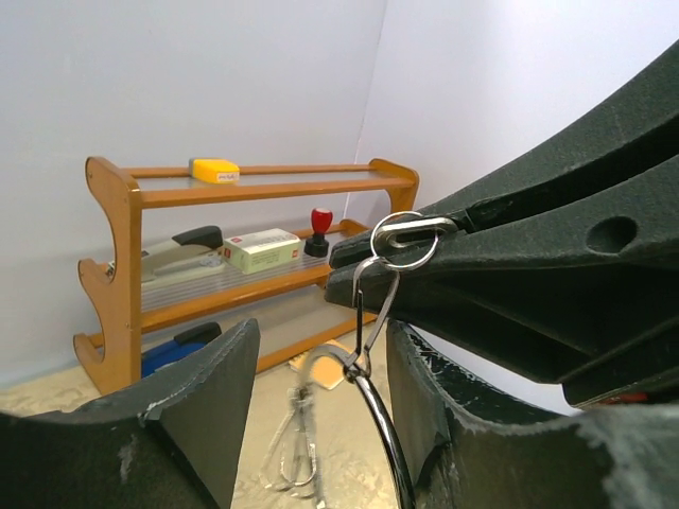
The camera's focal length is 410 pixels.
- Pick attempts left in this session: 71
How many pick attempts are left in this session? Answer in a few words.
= 71 pick attempts
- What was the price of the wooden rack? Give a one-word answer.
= Unknown
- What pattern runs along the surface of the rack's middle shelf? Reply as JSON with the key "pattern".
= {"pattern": "parallel lines"}
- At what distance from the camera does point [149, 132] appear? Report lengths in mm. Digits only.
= 553
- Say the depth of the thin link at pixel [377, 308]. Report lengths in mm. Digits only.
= 130
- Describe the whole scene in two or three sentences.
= Dark gripper parts fill the foreground, with shiny metal wire loops and a ring hanging near them. Behind, a small wooden rack on a beige surface holds a few items, including a yellow block, a pale box and a red-handled object. The walls behind are plain and pale.
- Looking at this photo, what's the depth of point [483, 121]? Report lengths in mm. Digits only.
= 686
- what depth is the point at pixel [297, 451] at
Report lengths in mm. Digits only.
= 501
